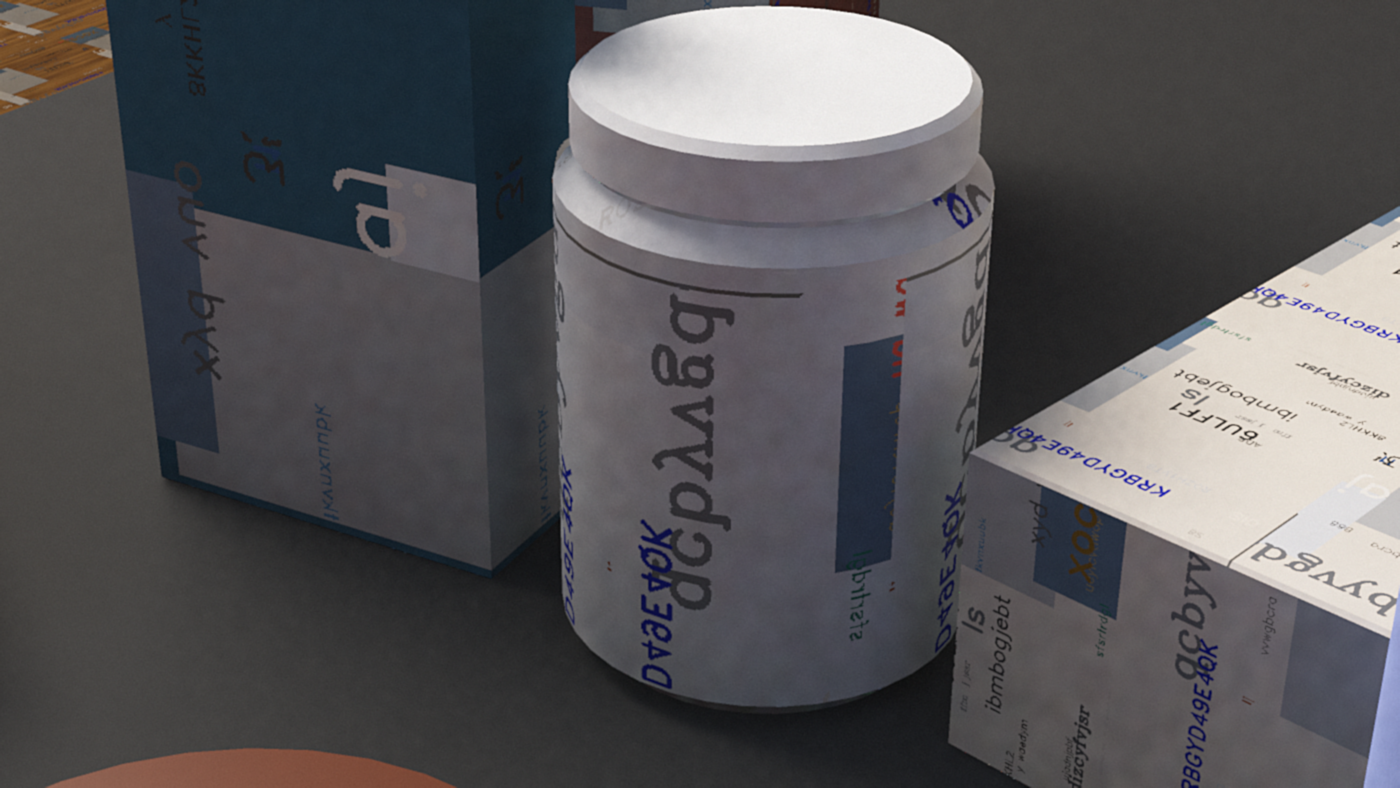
estimated depth of pixel (1176,465): 0.399 meters
sensor-to-pixel (892,198) distance: 0.395 meters
the jar at (768,351) distance from viewpoint: 0.399 meters
distance camera to pixel (0,704): 0.443 meters
Distance (pixel (0,704), the jar at (768,351)): 0.165 meters
distance from pixel (442,87) to pixel (1176,465): 0.150 meters
